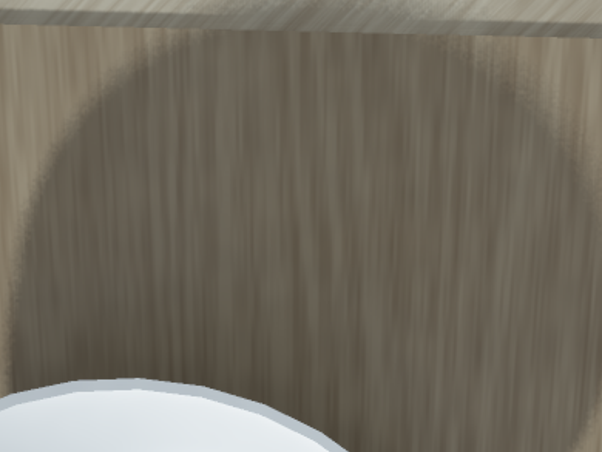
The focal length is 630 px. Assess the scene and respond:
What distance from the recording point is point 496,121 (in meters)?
0.196

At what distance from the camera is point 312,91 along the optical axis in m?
0.199

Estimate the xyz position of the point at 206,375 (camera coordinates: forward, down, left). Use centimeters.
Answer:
(20.8, 5.0, 3.1)

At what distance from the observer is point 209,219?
20.4cm

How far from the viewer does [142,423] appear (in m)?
0.192

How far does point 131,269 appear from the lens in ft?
0.677

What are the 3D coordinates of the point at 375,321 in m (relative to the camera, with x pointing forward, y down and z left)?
(0.204, 0.032, -0.025)

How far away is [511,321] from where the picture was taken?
0.660 ft

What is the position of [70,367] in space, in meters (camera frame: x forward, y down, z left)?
(0.210, 0.047, 0.076)

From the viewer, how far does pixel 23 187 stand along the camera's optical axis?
0.206 metres

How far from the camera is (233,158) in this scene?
20.2cm

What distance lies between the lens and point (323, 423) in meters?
0.208

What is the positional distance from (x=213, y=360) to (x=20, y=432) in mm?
59
